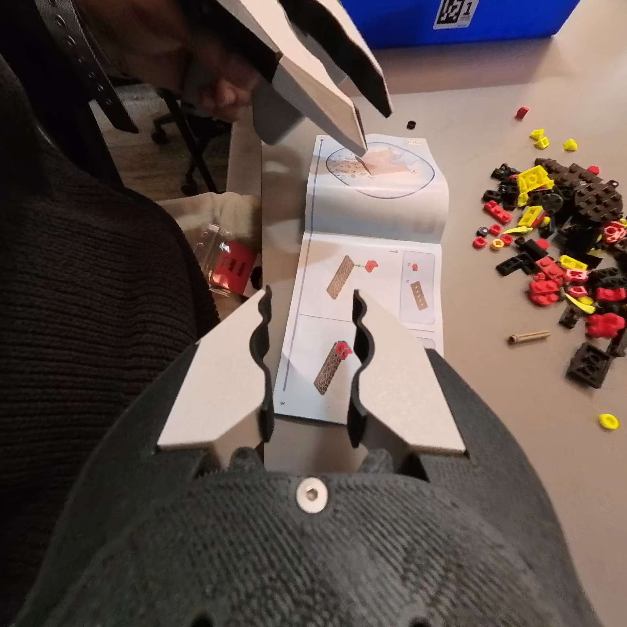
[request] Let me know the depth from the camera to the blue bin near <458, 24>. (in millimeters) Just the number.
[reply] 287
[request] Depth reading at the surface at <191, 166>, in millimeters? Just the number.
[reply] 1124
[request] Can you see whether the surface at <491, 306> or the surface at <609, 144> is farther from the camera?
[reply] surface at <609, 144>
